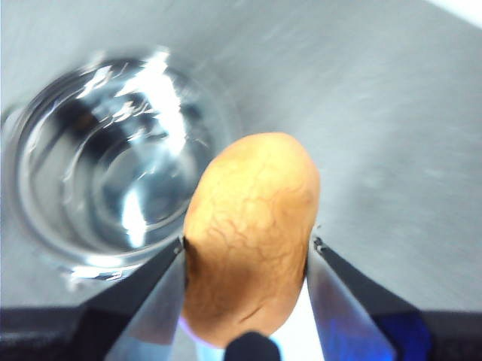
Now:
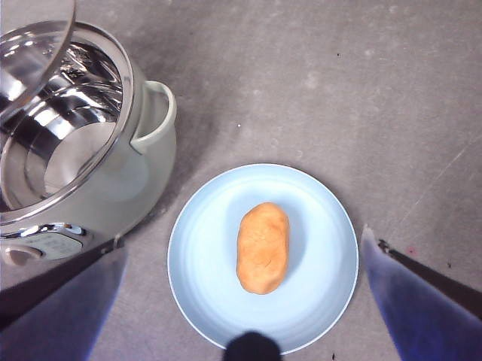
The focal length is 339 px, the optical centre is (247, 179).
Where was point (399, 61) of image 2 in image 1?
[451, 190]
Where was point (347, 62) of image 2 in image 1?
[406, 173]
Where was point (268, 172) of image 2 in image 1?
hidden
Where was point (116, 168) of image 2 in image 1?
hidden
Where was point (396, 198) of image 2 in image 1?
hidden
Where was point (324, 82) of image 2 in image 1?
[380, 185]
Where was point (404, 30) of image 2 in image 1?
[465, 161]
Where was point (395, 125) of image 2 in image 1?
[427, 252]
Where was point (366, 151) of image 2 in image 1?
[395, 267]
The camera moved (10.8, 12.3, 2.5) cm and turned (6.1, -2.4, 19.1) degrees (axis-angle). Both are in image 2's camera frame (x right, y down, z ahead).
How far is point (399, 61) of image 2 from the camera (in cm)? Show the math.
Same point in image 1: (451, 190)
Lens distortion: small
Without the rotation = (451, 190) rotated by (-6.1, 2.4, -19.1) degrees = (468, 155)
Disparity in y = 155 - 61 = 94 px
Pixels from centre = 155 - 179 = -24 px
Depth = (focal length * move down - pixels from centre * move ahead) / disparity = (339 * 12.3 - (-24) * 2.5) / 94 = (4169.7 - (-60)) / 94 = 4229.7 / 94 = 45.0 cm
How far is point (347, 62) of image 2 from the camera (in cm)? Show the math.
Same point in image 1: (406, 173)
Lens distortion: small
Without the rotation = (406, 173) rotated by (-6.1, 2.4, -19.1) degrees = (418, 154)
Disparity in y = 154 - 62 = 92 px
Pixels from centre = 154 - 179 = -25 px
Depth = (focal length * move down - pixels from centre * move ahead) / disparity = (339 * 12.3 - (-25) * 2.5) / 92 = (4169.7 - (-62.5)) / 92 = 4232.2 / 92 = 46.0 cm
